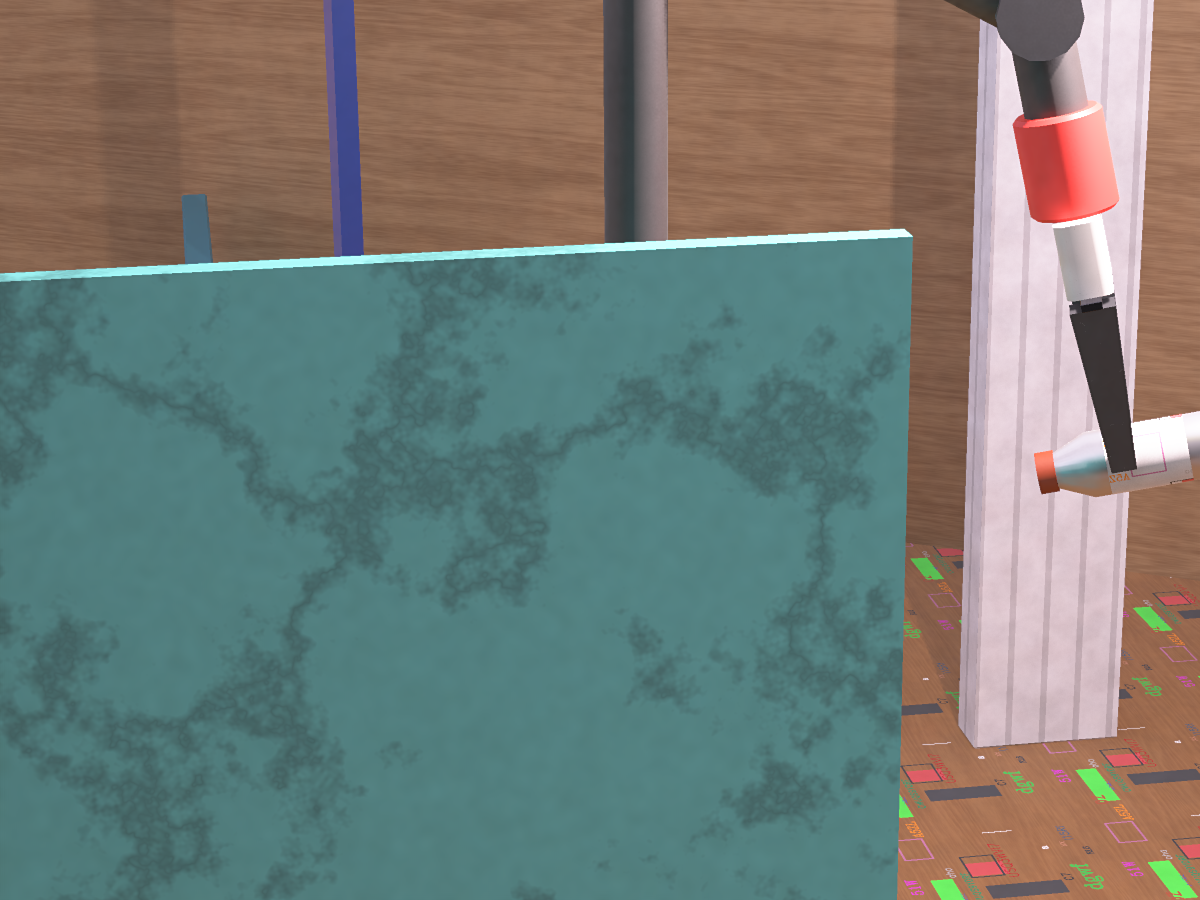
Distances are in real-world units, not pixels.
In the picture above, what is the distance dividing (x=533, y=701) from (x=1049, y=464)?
1.508ft

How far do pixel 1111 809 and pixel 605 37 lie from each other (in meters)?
2.34

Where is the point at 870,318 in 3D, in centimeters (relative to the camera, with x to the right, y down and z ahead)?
(16.3, -7.9, 163.4)

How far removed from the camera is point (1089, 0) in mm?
3798

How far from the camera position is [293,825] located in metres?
1.68

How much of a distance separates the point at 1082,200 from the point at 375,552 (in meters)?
0.56

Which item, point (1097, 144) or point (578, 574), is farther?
point (1097, 144)

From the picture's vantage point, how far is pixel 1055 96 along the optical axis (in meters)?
1.83

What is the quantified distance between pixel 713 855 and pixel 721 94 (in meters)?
3.31

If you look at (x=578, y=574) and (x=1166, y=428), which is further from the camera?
(x=1166, y=428)

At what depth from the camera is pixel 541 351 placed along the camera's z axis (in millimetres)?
1608

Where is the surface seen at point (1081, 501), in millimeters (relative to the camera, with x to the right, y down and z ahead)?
(716, 77, 4029)

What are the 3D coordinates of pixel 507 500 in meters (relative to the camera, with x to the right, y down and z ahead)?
(-0.056, 0.030, 1.633)

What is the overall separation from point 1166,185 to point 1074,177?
2869 mm

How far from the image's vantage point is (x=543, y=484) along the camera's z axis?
1633 millimetres

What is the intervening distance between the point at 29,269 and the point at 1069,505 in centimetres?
252.1

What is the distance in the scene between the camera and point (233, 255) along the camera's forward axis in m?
5.42

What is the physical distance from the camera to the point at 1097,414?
1878 mm

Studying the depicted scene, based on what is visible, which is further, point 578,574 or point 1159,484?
point 1159,484

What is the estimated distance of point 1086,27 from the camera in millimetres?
3809

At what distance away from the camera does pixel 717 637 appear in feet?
5.52
